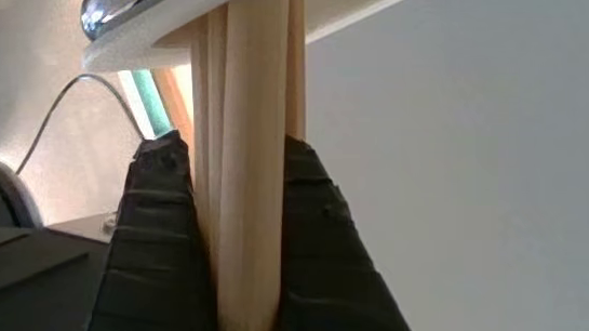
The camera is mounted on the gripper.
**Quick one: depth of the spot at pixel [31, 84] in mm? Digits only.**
1434

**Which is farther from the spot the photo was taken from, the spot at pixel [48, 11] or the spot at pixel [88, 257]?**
spot at pixel [48, 11]

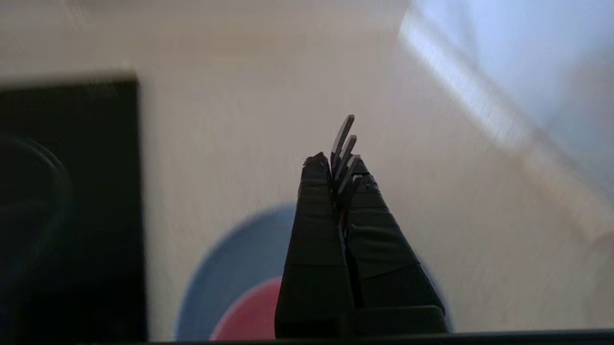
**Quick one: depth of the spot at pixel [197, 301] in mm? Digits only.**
241

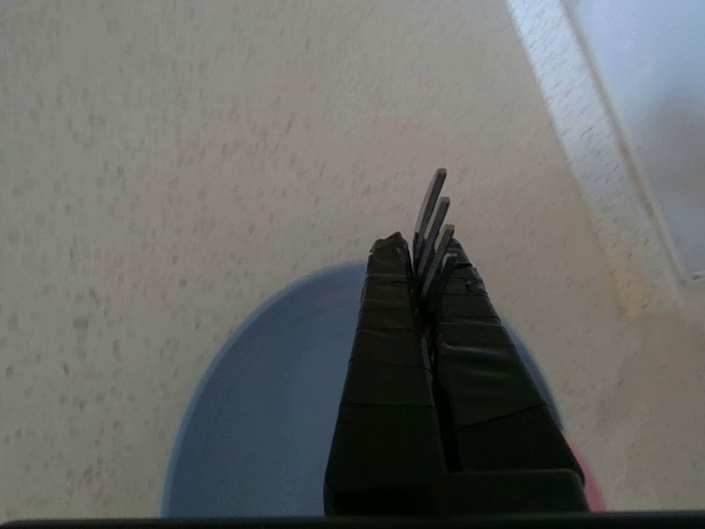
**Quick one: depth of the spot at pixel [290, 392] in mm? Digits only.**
206

